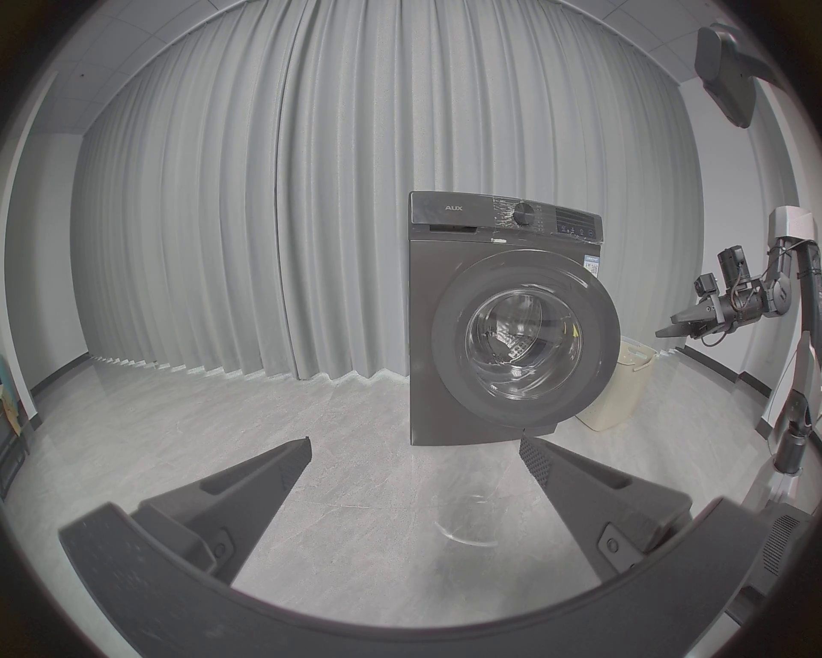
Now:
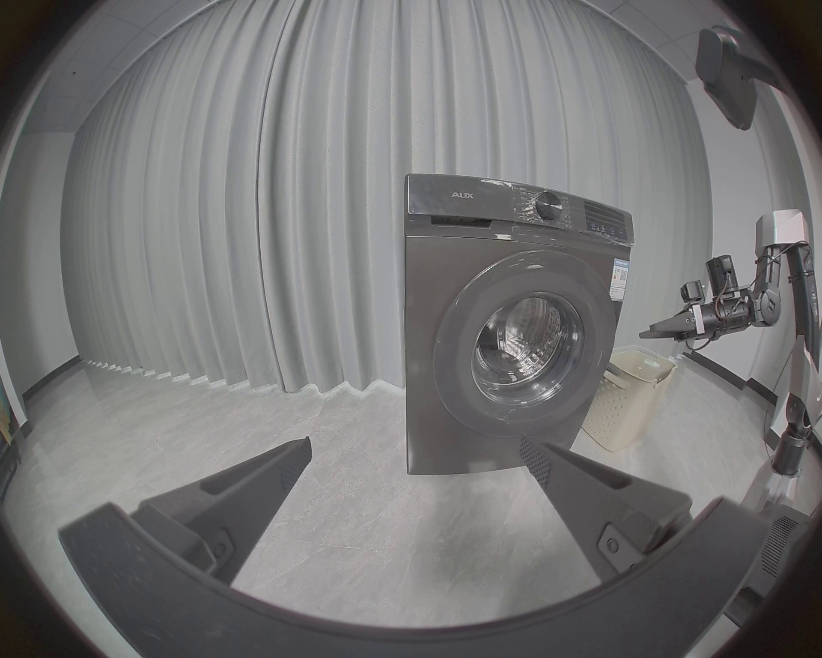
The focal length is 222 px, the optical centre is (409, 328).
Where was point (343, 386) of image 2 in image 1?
[352, 374]
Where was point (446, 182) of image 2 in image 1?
[441, 198]
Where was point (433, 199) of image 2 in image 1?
[431, 211]
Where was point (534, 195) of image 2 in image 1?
[512, 205]
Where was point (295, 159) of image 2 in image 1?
[309, 169]
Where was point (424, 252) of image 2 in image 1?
[425, 254]
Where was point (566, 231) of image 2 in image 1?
[539, 233]
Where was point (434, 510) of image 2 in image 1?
[434, 475]
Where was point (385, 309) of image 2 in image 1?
[390, 303]
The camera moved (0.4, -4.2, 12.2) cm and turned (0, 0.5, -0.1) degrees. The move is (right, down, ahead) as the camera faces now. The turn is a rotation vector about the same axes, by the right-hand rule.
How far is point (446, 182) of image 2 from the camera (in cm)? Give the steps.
In image 1: (441, 198)
Lens distortion: too large to triangulate
Depth ≈ 37.4 cm
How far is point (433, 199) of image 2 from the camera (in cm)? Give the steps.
In image 1: (431, 211)
Lens distortion: too large to triangulate
Depth ≈ 37.9 cm
